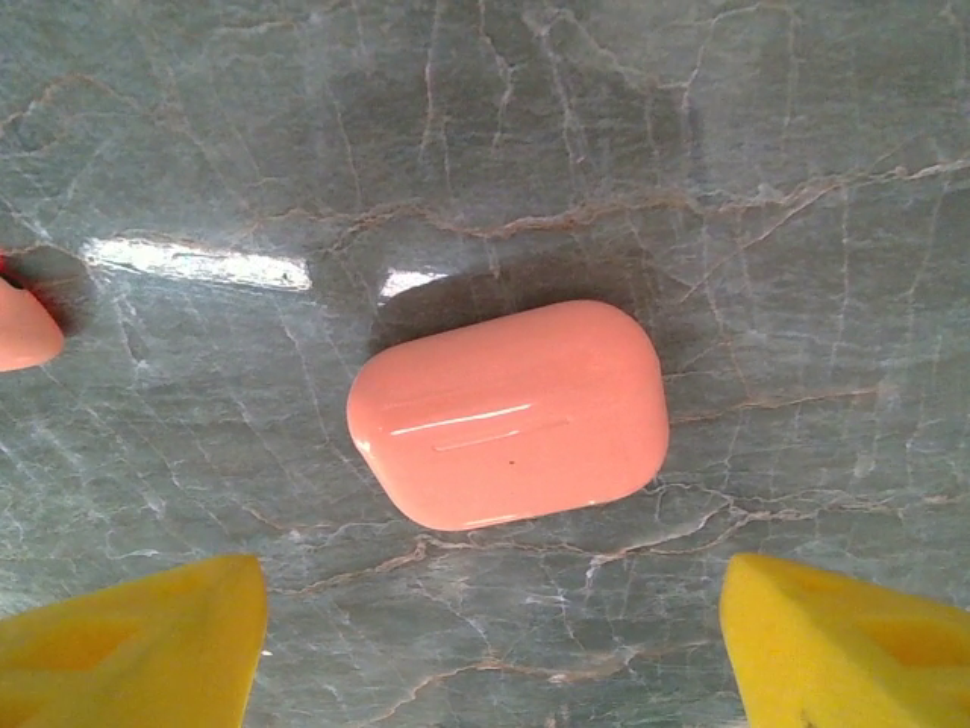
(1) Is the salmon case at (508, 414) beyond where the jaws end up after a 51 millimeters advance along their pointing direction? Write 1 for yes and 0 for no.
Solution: 0
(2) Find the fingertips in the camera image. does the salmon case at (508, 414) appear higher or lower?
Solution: higher
